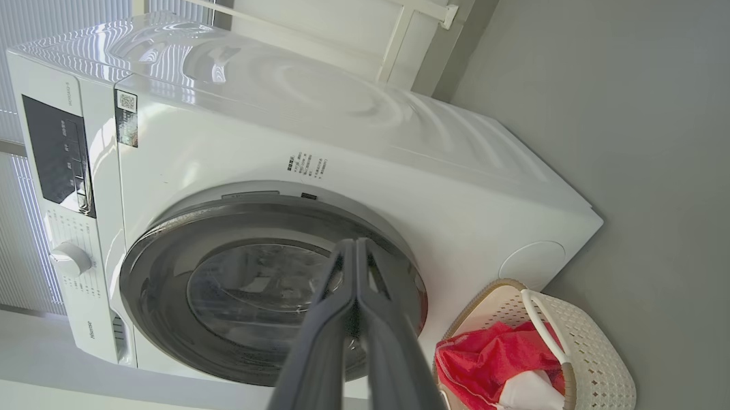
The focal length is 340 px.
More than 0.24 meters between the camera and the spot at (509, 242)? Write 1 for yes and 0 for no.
1

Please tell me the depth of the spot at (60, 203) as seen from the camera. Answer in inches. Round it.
17 inches

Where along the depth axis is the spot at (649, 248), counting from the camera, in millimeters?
477 millimeters

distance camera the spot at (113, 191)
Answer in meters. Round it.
0.42 meters

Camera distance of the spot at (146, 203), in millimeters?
431 millimeters

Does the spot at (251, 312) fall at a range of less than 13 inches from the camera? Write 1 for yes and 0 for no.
0

